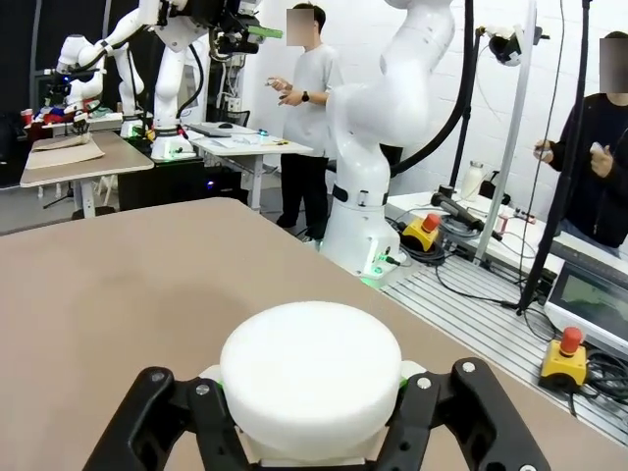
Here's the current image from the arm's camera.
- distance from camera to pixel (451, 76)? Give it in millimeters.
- Approximately 2322 mm.
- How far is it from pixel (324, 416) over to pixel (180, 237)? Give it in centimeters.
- Roughly 50.6 cm in a straight line.
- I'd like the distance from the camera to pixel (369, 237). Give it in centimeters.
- Around 70.7 cm.
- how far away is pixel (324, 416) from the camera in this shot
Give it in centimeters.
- Looks like 8.2 cm.
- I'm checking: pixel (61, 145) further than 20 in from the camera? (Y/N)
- Y.
